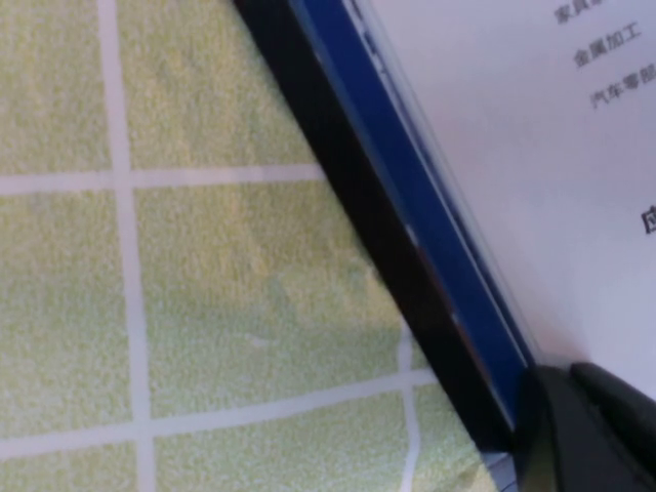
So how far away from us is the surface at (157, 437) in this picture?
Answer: 5.0 inches
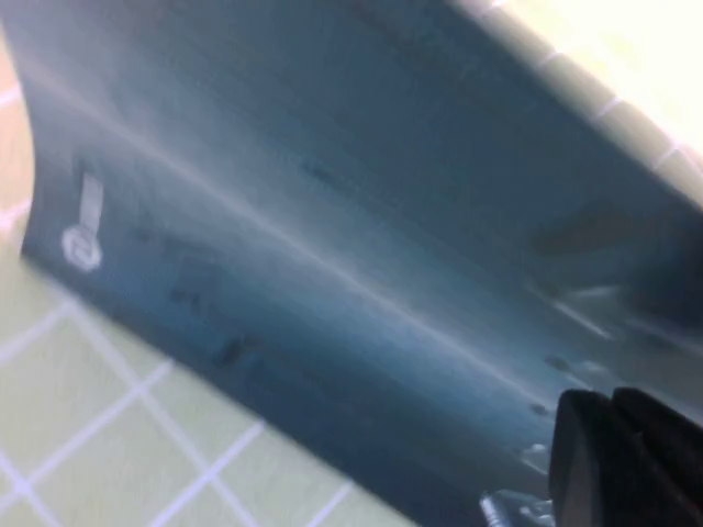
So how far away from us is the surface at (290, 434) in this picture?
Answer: 11.6 inches
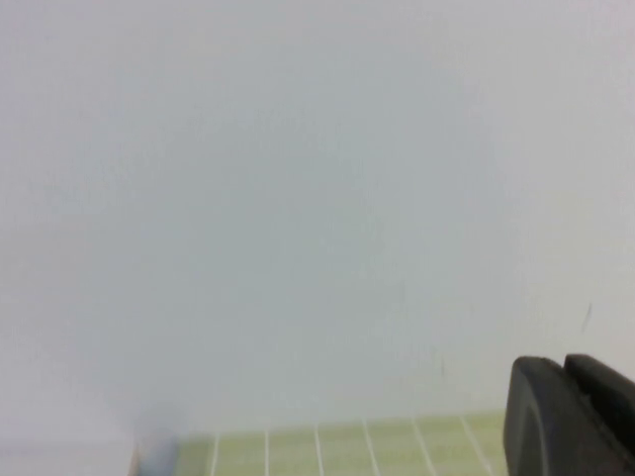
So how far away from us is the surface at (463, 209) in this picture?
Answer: 22.2 inches
